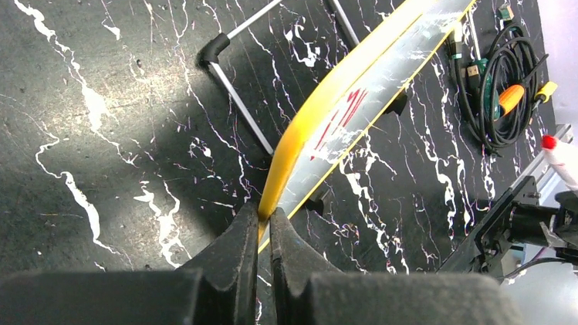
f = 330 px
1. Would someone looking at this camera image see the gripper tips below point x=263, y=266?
no
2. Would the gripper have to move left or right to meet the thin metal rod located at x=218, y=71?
left
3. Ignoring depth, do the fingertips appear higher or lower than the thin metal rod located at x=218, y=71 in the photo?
lower
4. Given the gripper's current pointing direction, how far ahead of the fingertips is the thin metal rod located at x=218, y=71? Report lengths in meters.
0.14
